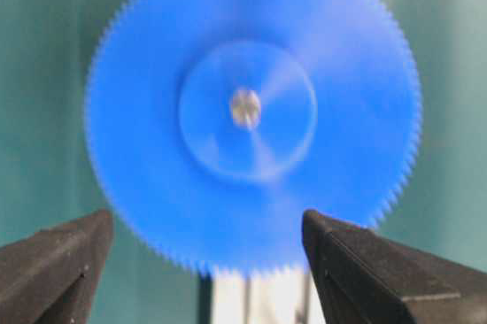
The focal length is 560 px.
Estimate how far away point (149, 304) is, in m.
0.311
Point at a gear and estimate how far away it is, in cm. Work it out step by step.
Position in the image: (251, 186)
Opposite edges: (87, 132), (419, 132)
Size in pixels = 419 - 87 = 332 px
True size ≈ 15.2 cm
Depth = focal length · true size / size in pixels = 560 · 15.2 / 332 = 25.6 cm
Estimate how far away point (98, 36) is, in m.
0.313
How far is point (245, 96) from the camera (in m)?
0.228
